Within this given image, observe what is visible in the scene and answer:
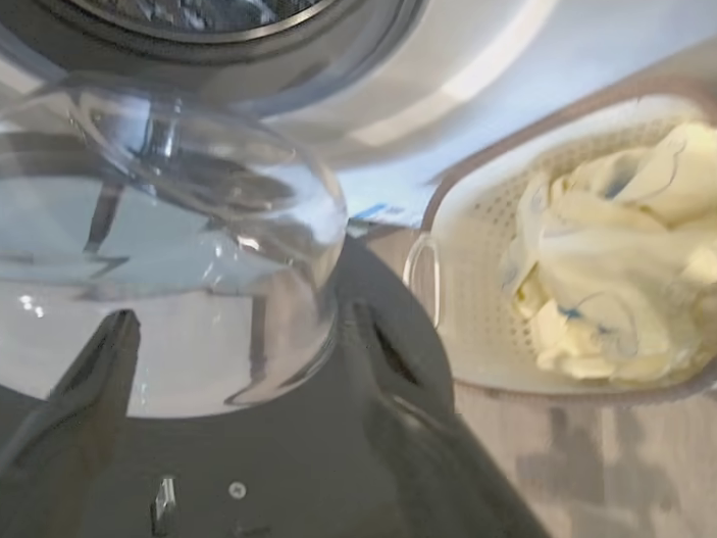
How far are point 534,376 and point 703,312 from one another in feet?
0.457

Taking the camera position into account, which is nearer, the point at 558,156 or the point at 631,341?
the point at 631,341

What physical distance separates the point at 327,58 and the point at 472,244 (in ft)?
0.820

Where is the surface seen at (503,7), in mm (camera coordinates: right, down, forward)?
(92, -169, 342)

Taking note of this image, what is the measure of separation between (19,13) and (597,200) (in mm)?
485

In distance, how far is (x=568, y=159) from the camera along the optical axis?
516 mm

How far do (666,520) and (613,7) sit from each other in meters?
0.427

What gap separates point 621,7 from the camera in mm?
335

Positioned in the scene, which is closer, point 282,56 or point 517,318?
point 282,56

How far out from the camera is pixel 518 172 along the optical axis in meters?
0.539

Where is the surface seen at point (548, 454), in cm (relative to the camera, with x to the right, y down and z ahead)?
(20.2, 20.4, 60.1)

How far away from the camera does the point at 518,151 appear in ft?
1.711

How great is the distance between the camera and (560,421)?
1.952 feet

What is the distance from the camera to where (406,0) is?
33.4cm

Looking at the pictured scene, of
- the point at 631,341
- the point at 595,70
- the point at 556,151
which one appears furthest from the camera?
the point at 556,151

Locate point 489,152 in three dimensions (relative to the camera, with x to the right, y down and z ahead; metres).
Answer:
(0.130, -0.118, 0.547)

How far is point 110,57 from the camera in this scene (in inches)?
14.98

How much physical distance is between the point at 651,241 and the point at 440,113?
0.195 meters

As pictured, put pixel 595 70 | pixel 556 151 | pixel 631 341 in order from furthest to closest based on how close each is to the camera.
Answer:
pixel 556 151 → pixel 631 341 → pixel 595 70

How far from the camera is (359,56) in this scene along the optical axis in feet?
1.305

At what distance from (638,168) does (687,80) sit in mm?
77

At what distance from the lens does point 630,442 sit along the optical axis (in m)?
0.528
